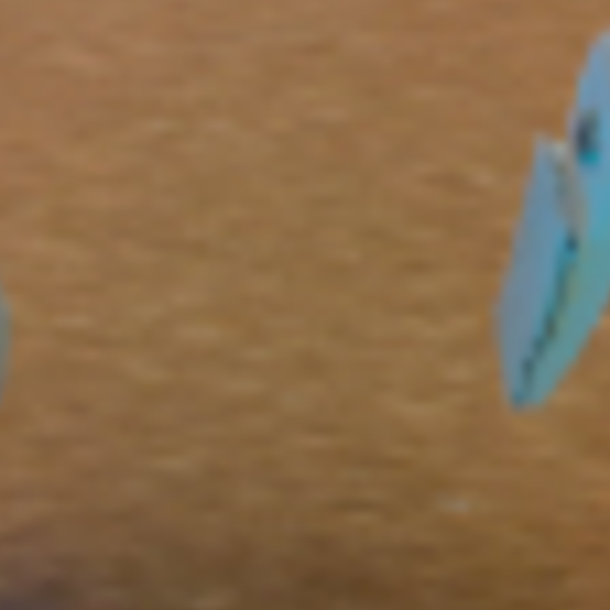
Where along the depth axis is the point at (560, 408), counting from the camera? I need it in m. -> 0.288 m
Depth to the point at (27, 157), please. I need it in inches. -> 12.7 in
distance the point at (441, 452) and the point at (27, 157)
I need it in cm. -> 14.4 cm
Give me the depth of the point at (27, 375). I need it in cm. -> 27.4 cm
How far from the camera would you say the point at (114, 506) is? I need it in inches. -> 10.0 in
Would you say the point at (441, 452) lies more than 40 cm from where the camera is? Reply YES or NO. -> NO
